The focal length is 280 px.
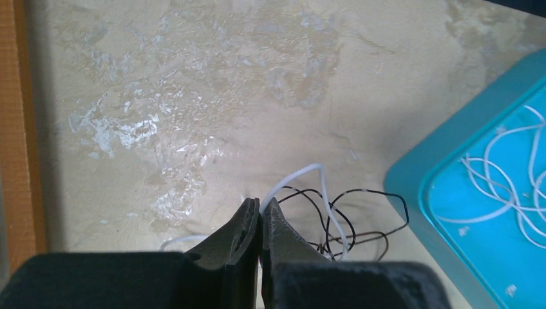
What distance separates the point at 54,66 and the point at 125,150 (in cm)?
8.4

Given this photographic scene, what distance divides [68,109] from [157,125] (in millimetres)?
69

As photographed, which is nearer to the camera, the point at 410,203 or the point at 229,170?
the point at 410,203

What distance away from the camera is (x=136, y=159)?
0.22 metres

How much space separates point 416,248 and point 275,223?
0.597 feet

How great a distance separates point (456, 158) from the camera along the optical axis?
0.17 meters

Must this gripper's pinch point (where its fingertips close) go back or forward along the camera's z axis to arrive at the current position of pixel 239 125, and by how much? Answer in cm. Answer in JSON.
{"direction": "forward", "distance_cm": 7.2}

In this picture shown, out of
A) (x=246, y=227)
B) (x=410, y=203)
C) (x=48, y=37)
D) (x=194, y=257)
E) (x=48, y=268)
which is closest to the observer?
(x=48, y=268)

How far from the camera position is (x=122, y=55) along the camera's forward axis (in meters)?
0.21

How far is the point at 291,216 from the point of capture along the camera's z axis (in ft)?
0.74

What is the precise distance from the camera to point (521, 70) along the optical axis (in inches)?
8.21

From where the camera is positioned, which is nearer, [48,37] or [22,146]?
[22,146]

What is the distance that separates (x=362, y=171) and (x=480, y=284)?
10.6 centimetres

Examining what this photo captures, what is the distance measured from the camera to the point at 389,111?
22.5cm

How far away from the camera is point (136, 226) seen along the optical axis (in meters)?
0.22

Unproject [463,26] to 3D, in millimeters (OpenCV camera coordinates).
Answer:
(153, -107, 225)

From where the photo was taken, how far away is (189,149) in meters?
0.22

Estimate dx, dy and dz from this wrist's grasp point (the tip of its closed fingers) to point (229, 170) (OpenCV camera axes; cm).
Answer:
(-3.0, -1.4, 7.3)

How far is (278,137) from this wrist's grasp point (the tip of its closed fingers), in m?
0.08

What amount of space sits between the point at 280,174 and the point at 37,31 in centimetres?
21.7

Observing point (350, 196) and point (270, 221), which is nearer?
point (270, 221)

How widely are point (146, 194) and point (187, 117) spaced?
0.07m

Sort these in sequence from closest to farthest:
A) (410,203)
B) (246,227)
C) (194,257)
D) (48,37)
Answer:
(194,257) < (246,227) < (410,203) < (48,37)

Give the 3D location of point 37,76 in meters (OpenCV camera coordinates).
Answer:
(-0.185, -0.062, 0.211)

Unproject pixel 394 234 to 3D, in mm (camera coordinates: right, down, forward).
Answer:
(98, 65, 230)

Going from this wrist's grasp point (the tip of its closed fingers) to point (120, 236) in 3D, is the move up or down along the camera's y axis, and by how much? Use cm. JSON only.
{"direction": "down", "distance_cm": 3.9}

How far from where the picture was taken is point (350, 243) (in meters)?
0.23
